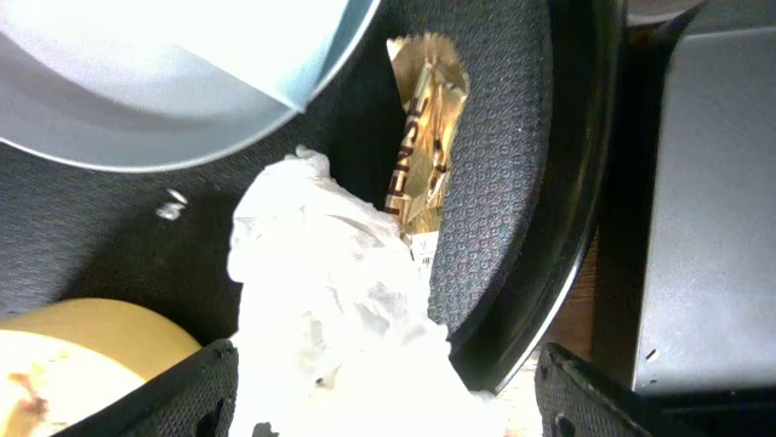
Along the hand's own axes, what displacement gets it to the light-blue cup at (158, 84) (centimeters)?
Left by 8.6 cm; up by 5.6 cm; forward by 8.2 cm.
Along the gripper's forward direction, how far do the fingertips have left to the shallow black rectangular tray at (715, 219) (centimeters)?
7.8 cm.
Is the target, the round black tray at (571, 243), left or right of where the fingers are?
Right.
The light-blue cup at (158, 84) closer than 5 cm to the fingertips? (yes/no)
No.
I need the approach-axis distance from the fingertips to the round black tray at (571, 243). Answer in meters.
0.062 m.
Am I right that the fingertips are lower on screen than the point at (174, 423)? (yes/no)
No.
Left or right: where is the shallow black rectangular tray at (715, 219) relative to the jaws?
Right.
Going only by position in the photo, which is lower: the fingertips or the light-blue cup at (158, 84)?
The fingertips.
